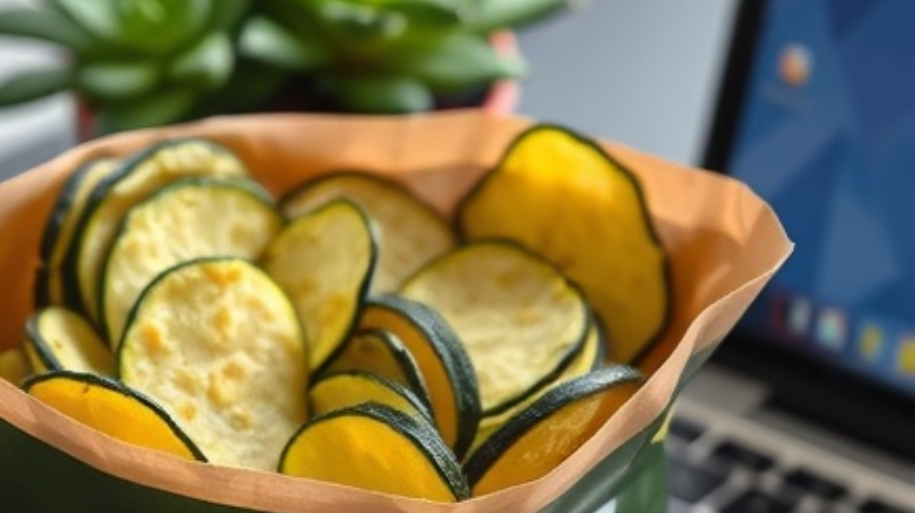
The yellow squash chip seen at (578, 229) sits 78.4cm from the camera.
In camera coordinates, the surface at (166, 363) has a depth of 74.5cm.
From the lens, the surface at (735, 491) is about 90.6cm away.
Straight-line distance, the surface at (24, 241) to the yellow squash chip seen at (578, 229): 10.8cm.
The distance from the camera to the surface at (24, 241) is 78.1cm.
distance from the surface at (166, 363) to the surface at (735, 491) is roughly 20.4cm
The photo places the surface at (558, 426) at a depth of 72.1cm.
